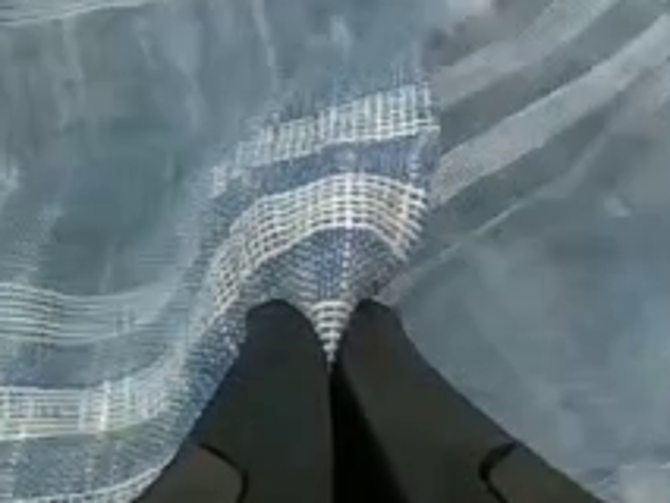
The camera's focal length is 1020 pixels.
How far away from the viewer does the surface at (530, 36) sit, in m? Roughly 0.211 metres
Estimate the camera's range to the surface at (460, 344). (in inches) Roughly 7.1 inches
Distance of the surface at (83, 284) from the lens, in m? Roughly 0.148 metres
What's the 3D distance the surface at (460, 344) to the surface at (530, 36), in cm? Roughly 7.0 centimetres
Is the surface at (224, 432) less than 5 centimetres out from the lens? Nope
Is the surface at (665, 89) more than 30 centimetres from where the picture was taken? Nope
